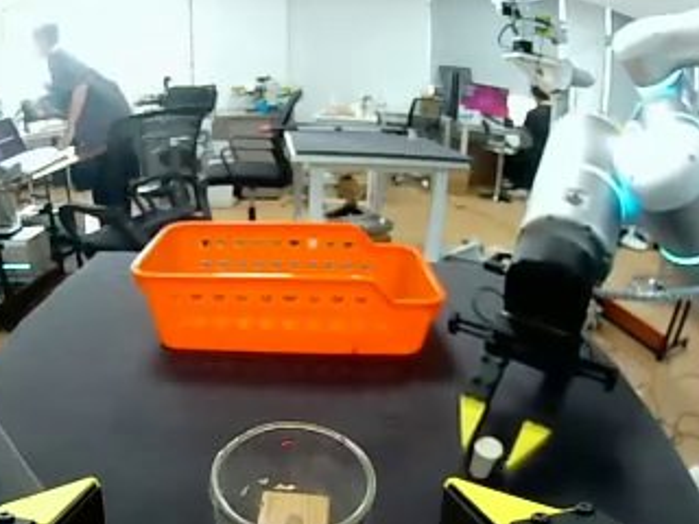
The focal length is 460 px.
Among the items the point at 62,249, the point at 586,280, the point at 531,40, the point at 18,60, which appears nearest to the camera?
the point at 586,280

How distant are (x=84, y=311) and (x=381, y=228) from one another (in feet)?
6.576

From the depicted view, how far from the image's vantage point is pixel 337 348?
1.446ft

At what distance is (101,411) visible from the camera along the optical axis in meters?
0.336

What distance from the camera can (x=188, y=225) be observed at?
51.6cm

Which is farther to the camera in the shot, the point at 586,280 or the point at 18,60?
the point at 18,60

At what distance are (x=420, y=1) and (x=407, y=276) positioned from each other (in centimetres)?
517.6

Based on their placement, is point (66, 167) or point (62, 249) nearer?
point (66, 167)

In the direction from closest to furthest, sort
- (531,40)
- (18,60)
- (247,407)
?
(247,407) → (531,40) → (18,60)

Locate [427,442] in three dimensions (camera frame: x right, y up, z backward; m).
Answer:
(0.065, -0.140, -0.345)

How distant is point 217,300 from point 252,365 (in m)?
0.071

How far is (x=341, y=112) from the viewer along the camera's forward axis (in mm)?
3670

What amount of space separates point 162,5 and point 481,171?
12.909 feet

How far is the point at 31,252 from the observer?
6.749 feet

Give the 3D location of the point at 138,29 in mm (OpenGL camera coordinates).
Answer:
(-2241, 2744, -4421)

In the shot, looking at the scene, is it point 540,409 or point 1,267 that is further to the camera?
point 1,267

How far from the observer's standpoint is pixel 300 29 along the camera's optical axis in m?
4.665

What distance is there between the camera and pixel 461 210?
404.3 centimetres

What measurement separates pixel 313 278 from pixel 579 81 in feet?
6.835

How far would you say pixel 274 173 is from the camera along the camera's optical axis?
2501mm

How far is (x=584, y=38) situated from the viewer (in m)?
4.923

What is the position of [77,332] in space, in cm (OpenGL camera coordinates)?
(-29.6, -7.3, -44.1)

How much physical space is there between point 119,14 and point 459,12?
3872 mm
